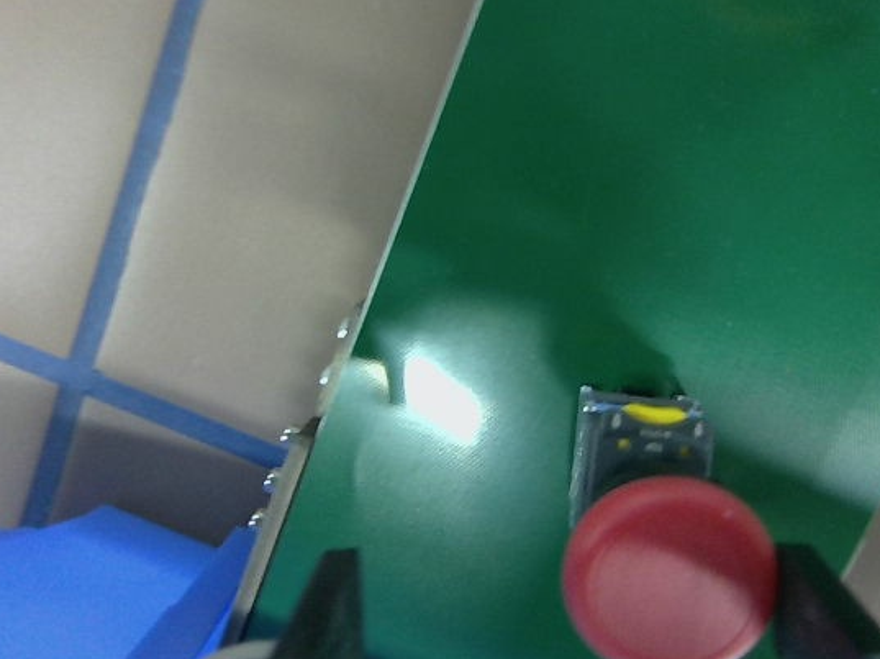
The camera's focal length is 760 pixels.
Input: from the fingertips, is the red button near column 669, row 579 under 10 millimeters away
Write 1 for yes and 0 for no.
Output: 0
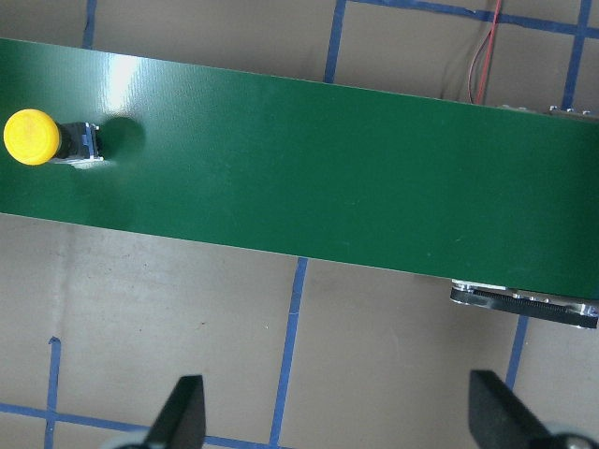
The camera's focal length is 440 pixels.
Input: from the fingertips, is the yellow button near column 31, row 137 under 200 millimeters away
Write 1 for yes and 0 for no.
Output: 0
